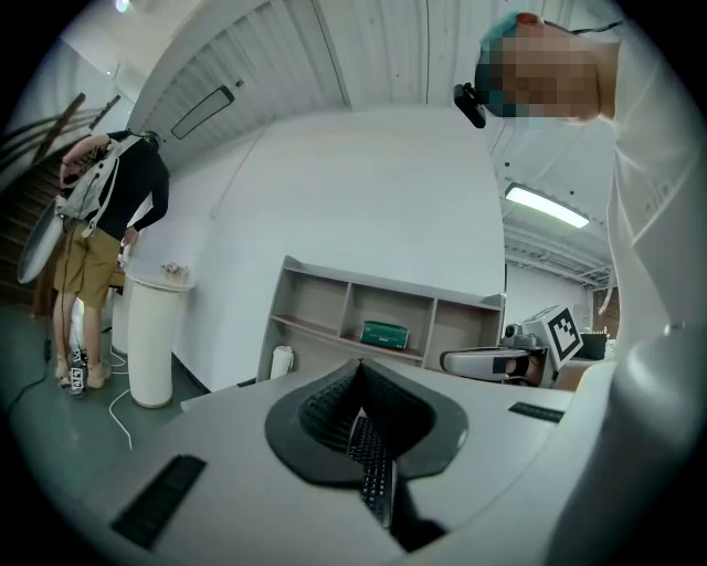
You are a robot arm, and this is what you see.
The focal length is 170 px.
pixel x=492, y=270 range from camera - 24.9 inches
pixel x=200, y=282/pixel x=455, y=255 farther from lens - Pixel x=200, y=282
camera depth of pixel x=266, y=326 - 25.1 inches
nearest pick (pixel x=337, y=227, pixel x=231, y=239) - Pixel x=337, y=227
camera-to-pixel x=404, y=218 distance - 30.0 inches
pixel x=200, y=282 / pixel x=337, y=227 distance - 42.2 inches
